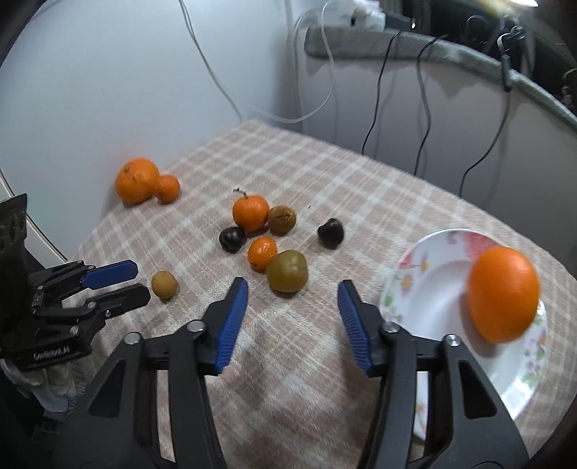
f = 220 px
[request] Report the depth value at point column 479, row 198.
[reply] 33.7 cm
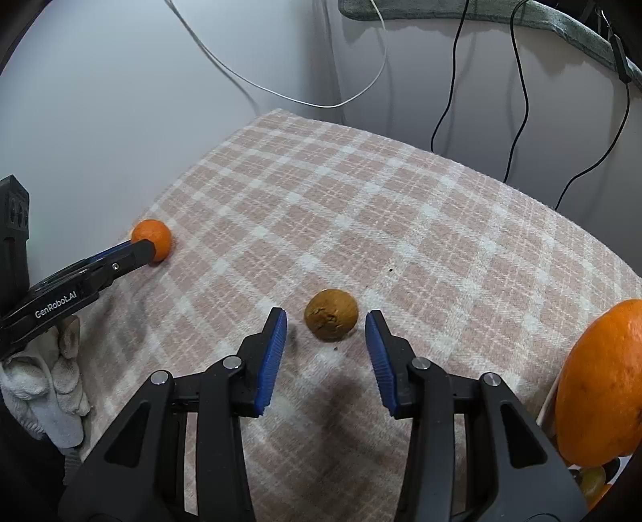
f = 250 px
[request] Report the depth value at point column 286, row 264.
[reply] 16.0 cm
